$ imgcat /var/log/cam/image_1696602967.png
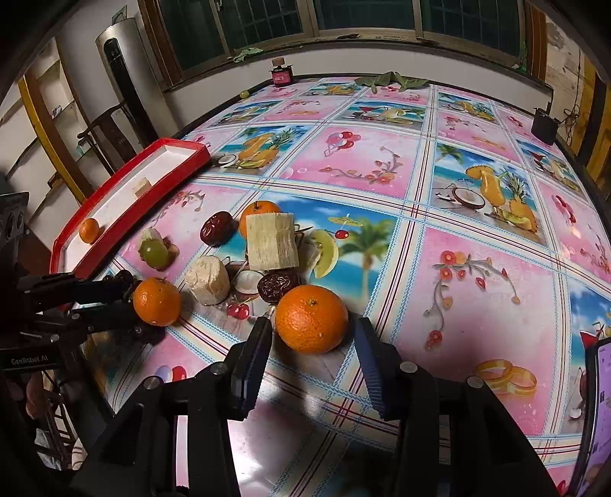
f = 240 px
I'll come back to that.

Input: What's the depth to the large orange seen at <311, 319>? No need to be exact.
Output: about 0.11 m
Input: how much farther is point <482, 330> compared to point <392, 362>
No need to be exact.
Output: about 0.03 m
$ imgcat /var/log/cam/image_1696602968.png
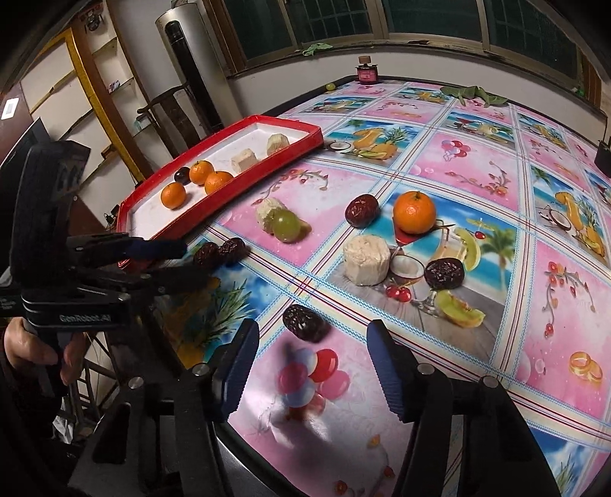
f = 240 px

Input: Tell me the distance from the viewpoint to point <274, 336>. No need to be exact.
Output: about 0.15 m
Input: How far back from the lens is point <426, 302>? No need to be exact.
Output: about 0.14 m
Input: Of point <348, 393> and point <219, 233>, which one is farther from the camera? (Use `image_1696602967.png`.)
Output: point <219, 233>
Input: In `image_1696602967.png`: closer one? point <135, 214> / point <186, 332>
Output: point <186, 332>
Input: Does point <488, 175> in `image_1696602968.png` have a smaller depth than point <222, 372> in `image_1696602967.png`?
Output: no
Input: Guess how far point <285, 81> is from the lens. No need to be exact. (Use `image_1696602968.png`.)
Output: about 1.36 m
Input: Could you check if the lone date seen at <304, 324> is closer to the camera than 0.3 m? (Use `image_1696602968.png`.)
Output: yes
